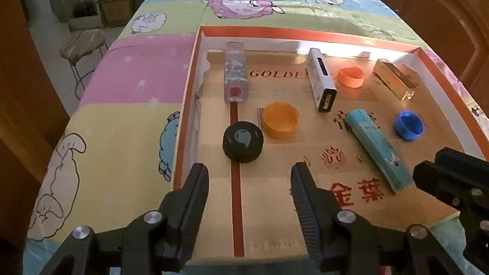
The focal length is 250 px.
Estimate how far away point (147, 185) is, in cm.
15.8
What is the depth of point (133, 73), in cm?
24.0
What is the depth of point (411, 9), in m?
0.760
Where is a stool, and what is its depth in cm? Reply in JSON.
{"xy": [82, 49], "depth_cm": 91.1}
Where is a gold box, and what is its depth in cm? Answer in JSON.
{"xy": [394, 79], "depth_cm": 24.9}
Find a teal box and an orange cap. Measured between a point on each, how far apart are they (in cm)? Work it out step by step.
Teal box: at (376, 150), depth ≈ 17.9 cm
Orange cap: at (281, 120), depth ≈ 19.4 cm
Offset across the image ≈ 8.0 cm
Depth offset = 19.4 - 17.9 = 1.5 cm
Distance = √(offset across the image² + depth offset²) = √(8.0² + 1.5²) = 8.1 cm
